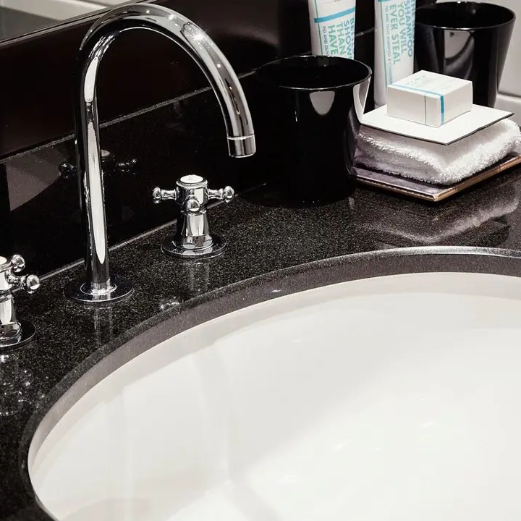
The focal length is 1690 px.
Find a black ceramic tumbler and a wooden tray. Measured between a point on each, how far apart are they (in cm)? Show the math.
Black ceramic tumbler: at (310, 124), depth ~ 112.1 cm
Wooden tray: at (441, 189), depth ~ 115.9 cm
Offset across the image ~ 9.9 cm
Depth offset = 115.9 - 112.1 = 3.8 cm
Straight-line distance = sqrt(offset across the image**2 + depth offset**2) = sqrt(9.9**2 + 3.8**2) = 10.6 cm
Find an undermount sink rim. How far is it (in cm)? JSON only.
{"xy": [347, 272], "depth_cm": 108.7}
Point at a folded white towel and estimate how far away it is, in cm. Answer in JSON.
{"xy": [436, 153], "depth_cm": 115.1}
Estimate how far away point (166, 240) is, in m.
1.108
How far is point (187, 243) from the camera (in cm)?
108.6
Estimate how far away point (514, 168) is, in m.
1.219
